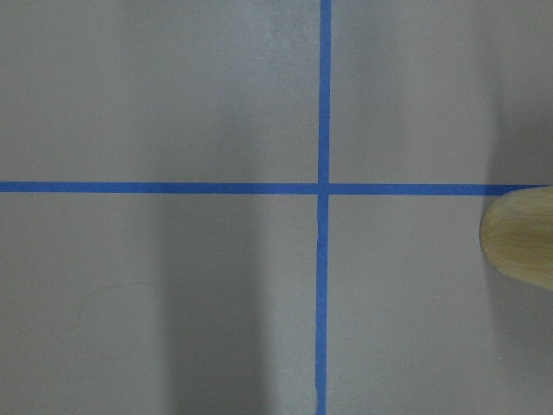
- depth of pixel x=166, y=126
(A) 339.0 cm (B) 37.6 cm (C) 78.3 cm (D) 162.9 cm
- (B) 37.6 cm
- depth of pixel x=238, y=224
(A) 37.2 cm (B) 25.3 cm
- (A) 37.2 cm
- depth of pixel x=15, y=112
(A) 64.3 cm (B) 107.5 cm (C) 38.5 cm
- (C) 38.5 cm
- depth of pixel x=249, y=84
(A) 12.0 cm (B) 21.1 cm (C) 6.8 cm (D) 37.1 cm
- (D) 37.1 cm
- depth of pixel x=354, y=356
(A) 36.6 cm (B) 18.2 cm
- (A) 36.6 cm
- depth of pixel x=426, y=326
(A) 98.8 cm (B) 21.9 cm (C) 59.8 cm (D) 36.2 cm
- (D) 36.2 cm
